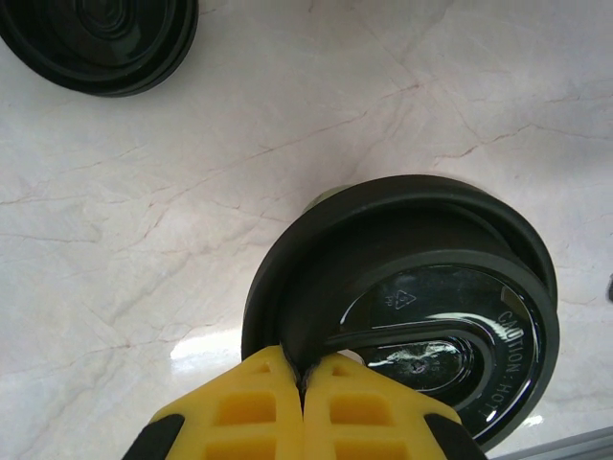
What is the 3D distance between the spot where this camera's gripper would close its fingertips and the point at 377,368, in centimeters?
1.9

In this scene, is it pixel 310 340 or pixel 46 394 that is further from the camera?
pixel 46 394

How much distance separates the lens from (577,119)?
0.807ft

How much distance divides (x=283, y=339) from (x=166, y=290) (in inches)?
6.32

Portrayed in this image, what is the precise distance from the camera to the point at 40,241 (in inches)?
8.33

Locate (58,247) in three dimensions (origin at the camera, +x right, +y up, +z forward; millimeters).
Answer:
(-139, -9, 213)

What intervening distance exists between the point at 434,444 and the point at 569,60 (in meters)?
0.275

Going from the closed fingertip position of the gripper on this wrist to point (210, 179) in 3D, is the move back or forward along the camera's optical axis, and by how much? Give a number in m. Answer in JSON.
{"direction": "forward", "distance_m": 0.126}

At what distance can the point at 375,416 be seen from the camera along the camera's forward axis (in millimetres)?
72

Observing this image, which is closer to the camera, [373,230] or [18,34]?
[373,230]

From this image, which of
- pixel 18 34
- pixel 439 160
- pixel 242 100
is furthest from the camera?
pixel 439 160

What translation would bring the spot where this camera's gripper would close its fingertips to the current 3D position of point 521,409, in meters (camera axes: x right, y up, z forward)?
(0.060, -0.014, 0.010)

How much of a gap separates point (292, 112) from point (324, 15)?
56 mm

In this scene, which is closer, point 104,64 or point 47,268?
point 104,64

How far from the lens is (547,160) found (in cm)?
24.9

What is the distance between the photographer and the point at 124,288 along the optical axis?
22.3 cm

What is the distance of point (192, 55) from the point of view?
8.06 inches

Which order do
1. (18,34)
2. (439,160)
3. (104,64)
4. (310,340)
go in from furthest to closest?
(439,160)
(104,64)
(18,34)
(310,340)

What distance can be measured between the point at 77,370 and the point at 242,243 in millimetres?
128

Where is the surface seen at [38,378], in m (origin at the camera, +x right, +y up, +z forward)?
(-0.159, -0.089, 0.226)

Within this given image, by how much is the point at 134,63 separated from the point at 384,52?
137 mm

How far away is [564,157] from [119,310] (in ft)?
0.996

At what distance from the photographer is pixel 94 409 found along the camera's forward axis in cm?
23.5

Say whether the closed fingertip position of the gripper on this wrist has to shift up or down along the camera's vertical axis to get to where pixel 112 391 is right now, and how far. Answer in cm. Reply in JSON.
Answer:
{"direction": "down", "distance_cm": 6.6}

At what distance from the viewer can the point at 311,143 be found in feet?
0.733

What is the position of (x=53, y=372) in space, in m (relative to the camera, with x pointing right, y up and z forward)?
(-0.151, -0.086, 0.227)

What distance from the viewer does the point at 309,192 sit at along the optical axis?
22.9 centimetres
